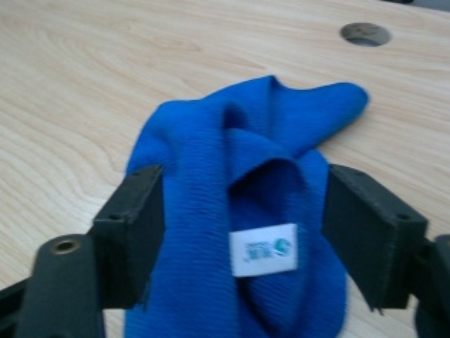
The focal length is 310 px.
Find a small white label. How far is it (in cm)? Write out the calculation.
Location: (262, 247)
Endpoints: (261, 228), (267, 272)
Apparent span = √((267 − 261)² + (272 − 228)²) = 44 px
Actual span ≈ 2.1 cm
Depth = focal length × actual span ÷ apparent span = 310 × 2.1 ÷ 44 = 14.8 cm
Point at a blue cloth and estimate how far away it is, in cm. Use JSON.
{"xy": [232, 141], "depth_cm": 17.1}
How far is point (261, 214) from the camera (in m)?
0.169
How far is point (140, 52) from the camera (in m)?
0.319
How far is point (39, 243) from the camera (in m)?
0.186
